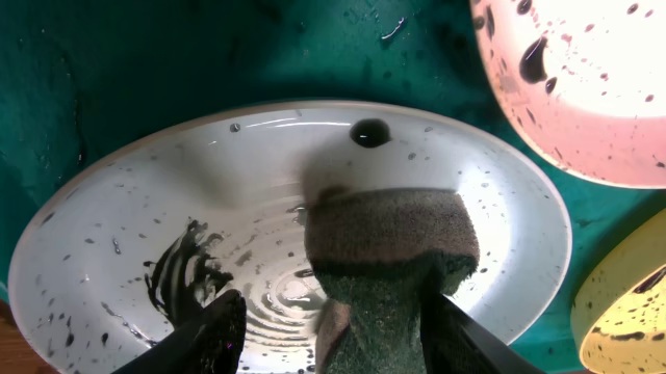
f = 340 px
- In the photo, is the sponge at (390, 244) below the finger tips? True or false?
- false
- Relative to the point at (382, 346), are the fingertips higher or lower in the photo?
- higher
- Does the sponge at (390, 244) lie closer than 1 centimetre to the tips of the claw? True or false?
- false
